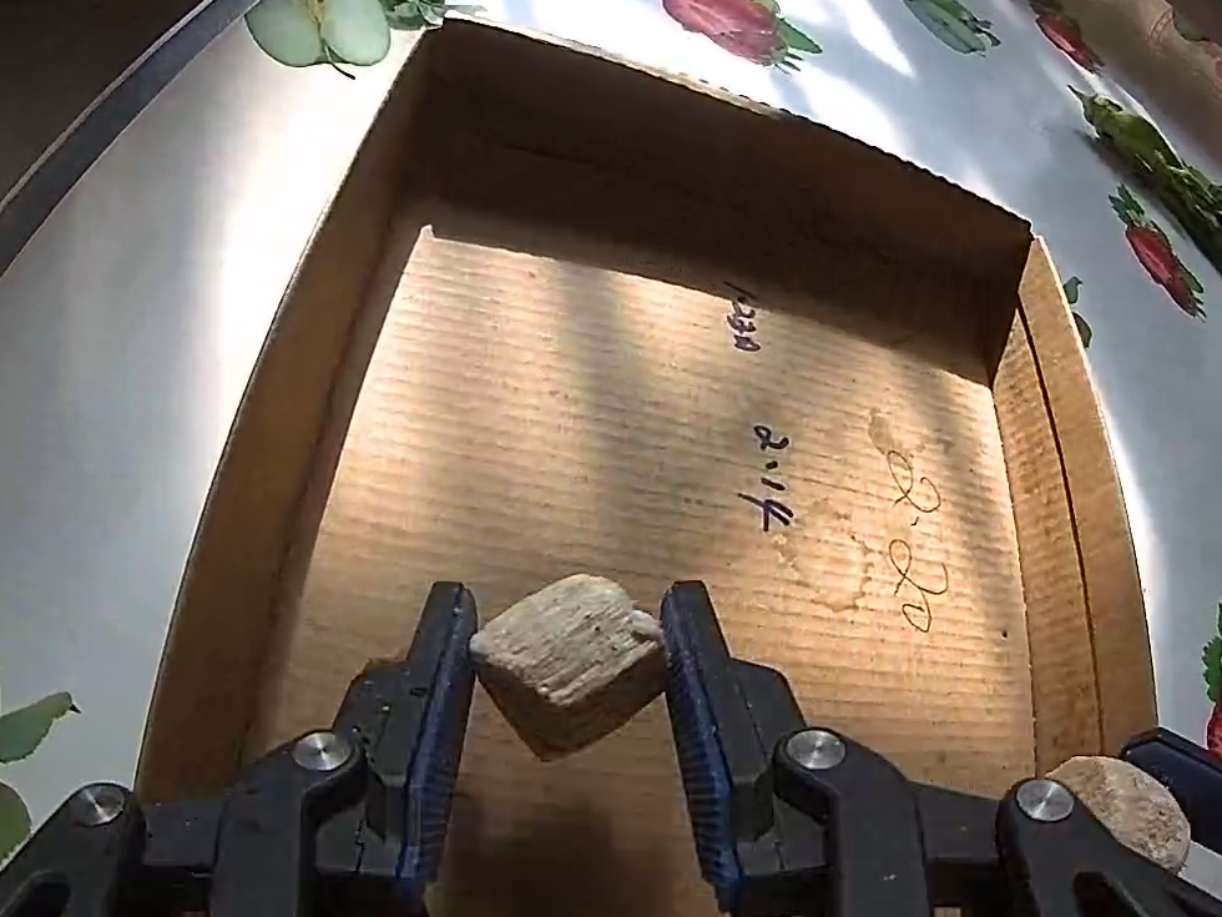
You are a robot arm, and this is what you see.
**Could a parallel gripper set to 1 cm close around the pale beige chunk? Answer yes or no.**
No.

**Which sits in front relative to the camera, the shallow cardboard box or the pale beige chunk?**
The pale beige chunk.

